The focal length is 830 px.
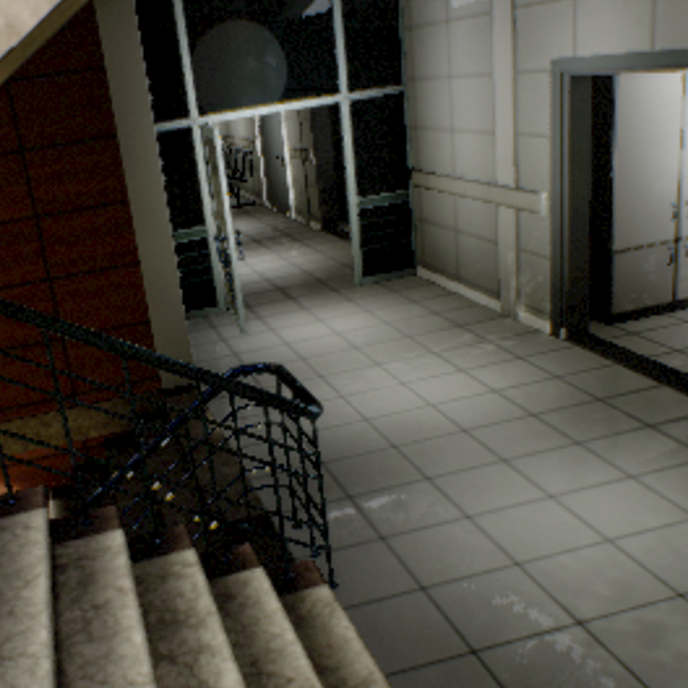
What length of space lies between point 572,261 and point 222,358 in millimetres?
3058

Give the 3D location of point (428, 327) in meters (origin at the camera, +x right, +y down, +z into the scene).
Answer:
(0.71, -0.14, 7.91)

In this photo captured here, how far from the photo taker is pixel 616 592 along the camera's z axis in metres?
3.99

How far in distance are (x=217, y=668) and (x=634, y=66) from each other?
4787 millimetres

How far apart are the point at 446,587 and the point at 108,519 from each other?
1.67 m

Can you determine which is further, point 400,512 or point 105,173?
point 105,173

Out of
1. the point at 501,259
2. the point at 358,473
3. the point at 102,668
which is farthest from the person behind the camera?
the point at 501,259

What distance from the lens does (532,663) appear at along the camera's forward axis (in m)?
3.56

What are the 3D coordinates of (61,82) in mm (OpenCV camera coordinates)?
(-2142, -1951, 6074)

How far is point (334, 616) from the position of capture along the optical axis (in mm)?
3632

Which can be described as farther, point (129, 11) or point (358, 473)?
point (129, 11)

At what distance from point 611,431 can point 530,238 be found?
2373 millimetres

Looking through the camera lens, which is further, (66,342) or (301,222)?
(301,222)

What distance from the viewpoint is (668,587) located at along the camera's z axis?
4.01 metres

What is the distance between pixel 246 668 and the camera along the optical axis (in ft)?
10.1

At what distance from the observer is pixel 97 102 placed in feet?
20.4

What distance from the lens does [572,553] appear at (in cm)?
430

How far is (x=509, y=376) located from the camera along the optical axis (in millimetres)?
6589

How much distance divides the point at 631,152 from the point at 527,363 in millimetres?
1857

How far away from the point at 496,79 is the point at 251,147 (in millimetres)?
8932

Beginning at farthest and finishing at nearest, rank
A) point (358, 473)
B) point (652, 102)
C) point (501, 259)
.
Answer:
point (501, 259) > point (652, 102) > point (358, 473)

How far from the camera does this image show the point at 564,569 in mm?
4180

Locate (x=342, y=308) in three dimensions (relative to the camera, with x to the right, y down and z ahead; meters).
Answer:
(-0.08, -0.35, 8.74)
